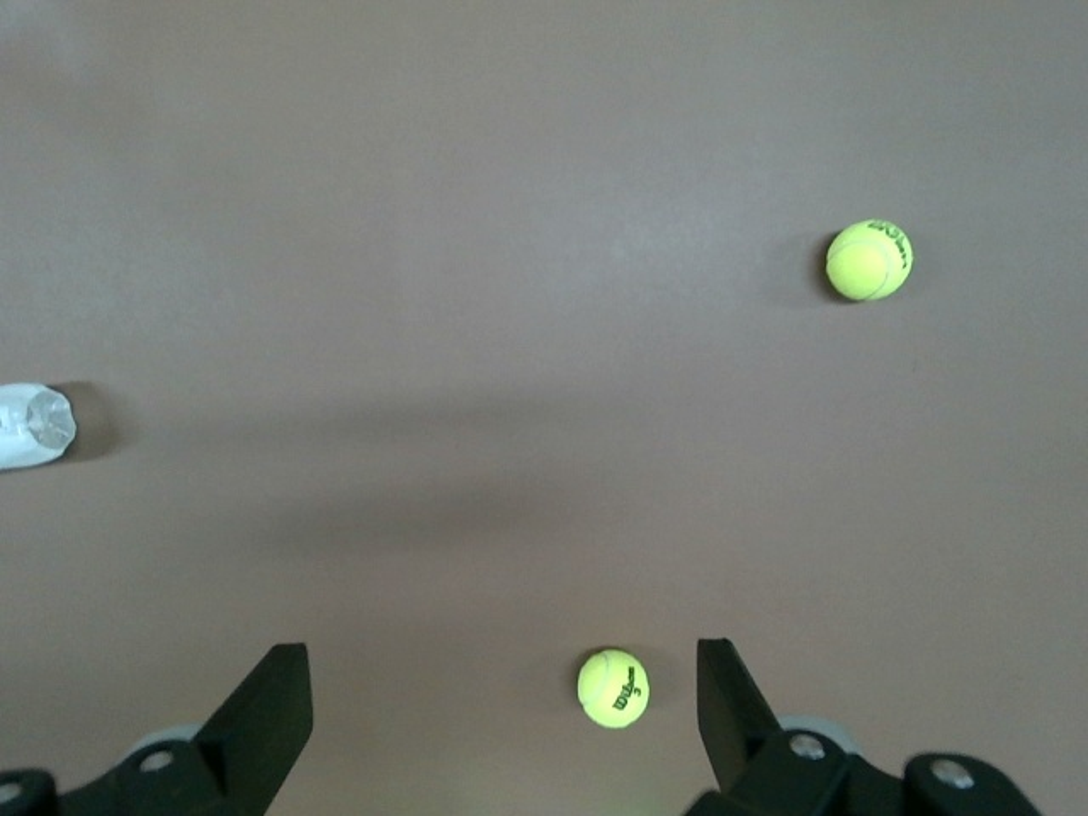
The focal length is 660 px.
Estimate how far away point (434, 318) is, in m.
0.61
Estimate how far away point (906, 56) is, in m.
0.56
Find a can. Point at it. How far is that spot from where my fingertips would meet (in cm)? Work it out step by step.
Where the fingertips would meet: pixel (504, 650), depth ≈ 16.4 cm
Can: pixel (31, 425), depth ≈ 57.6 cm
Ahead = object depth − fingertip depth = 57.6 − 16.4 = 41.2 cm
Right of the fingertips ≈ -44.6 cm
Down from the fingertips ≈ -4.6 cm
Straight-line distance = √(ahead² + right² + down²) = √(41.2² + (-44.6)² + (-4.6)²) = 60.9 cm
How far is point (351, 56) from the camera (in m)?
0.57
